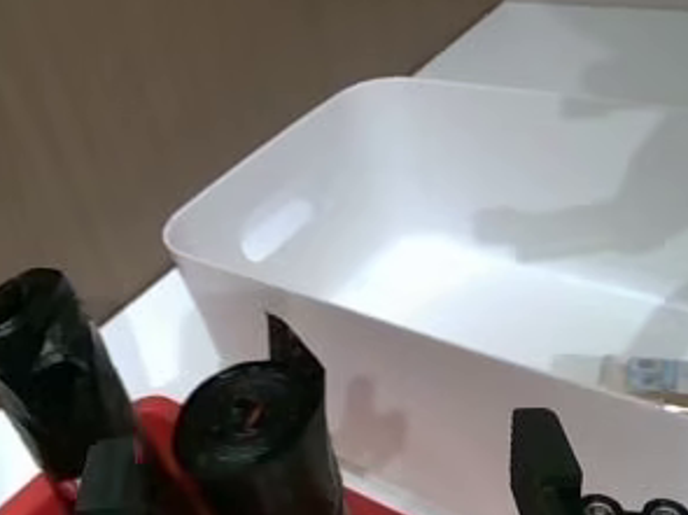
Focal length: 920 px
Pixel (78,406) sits 0.335 m from the camera.
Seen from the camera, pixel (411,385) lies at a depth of 0.381 m.
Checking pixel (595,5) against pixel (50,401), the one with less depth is pixel (50,401).
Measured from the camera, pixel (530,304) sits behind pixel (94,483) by 0.365 m.
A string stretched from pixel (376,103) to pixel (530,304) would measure 0.149 m.
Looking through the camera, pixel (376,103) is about 0.559 m away.
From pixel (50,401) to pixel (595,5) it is 0.705 m.
